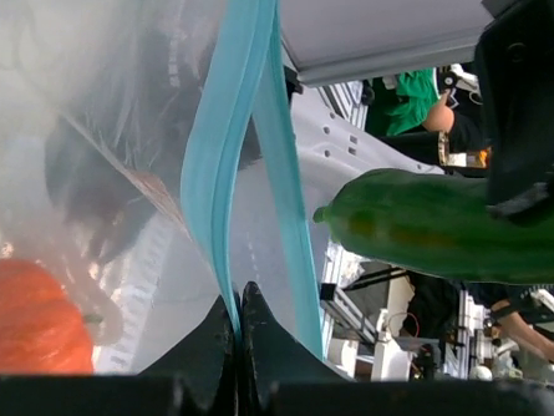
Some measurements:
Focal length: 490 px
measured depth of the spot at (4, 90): 0.33 meters
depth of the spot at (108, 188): 0.38 meters
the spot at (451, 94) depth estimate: 1.42 meters
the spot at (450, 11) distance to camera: 0.64 meters
